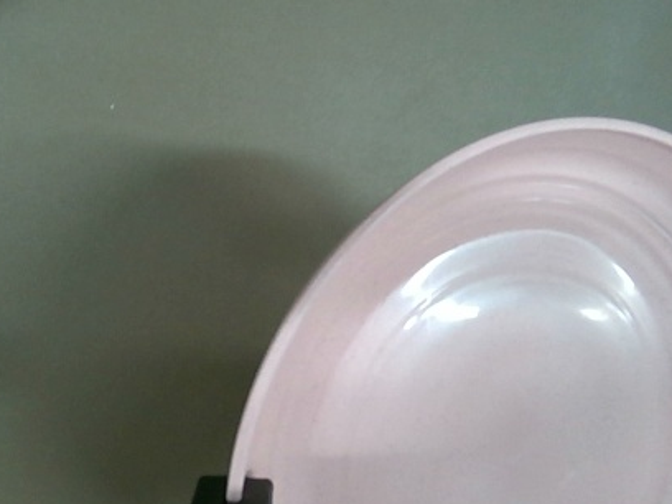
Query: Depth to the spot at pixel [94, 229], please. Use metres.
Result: Roughly 0.313 m from the viewpoint.
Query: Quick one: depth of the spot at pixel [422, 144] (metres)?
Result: Somewhere near 0.357 m.
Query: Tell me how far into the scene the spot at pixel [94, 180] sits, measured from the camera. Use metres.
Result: About 0.310 m from the camera.
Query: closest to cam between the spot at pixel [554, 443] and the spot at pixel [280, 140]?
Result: The spot at pixel [554, 443] is in front.
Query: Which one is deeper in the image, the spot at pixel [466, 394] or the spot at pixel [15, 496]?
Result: The spot at pixel [15, 496], I'd say.
